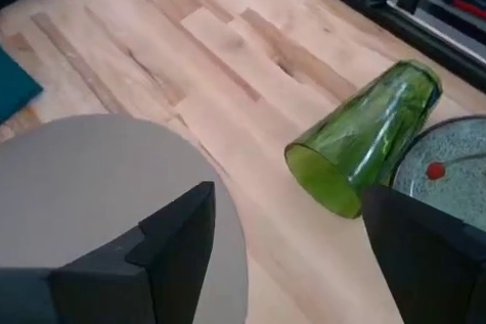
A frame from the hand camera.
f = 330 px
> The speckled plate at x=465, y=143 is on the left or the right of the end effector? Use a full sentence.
With respect to the fingers, the speckled plate is located on the right.
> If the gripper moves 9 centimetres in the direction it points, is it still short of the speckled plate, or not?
Yes
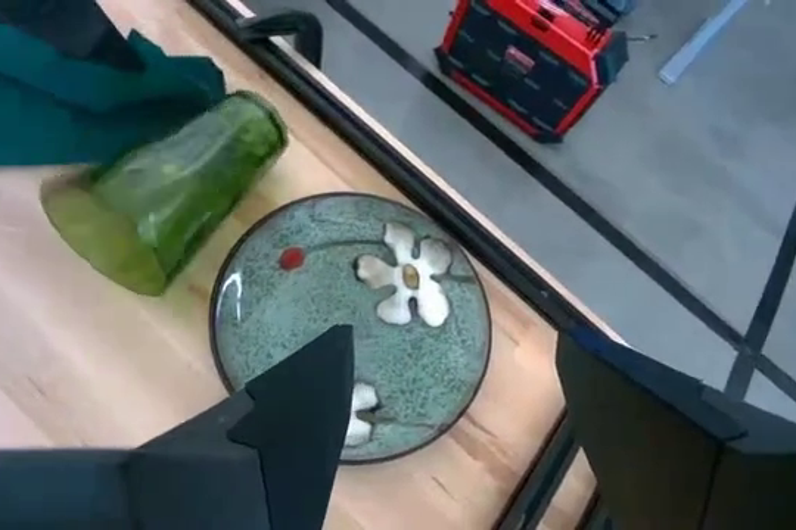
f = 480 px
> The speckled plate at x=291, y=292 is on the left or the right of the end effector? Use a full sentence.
With respect to the fingers, the speckled plate at x=291, y=292 is located on the left.
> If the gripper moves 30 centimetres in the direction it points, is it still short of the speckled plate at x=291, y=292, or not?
No
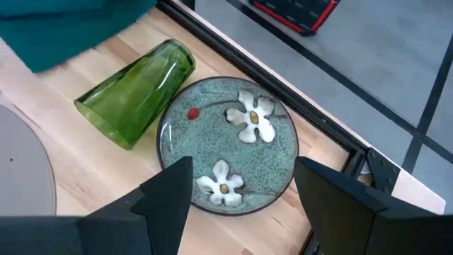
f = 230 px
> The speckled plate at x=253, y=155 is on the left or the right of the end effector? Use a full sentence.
With respect to the fingers, the speckled plate is located on the right.
